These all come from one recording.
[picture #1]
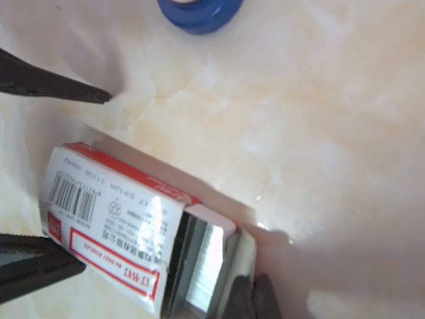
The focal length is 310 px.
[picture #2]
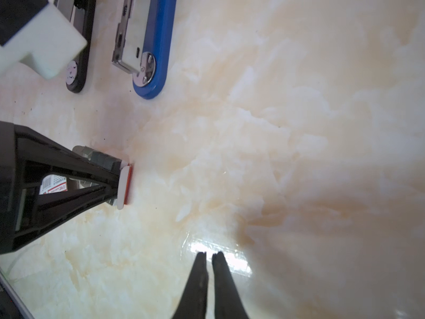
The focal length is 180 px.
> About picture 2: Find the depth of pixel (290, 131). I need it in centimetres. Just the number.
10.5
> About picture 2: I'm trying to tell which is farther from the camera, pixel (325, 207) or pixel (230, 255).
pixel (230, 255)
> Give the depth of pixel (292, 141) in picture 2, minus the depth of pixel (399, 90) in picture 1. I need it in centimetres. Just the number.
3.1
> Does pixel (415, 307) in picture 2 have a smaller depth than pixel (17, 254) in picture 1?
Yes.
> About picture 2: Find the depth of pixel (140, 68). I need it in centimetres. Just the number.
14.5
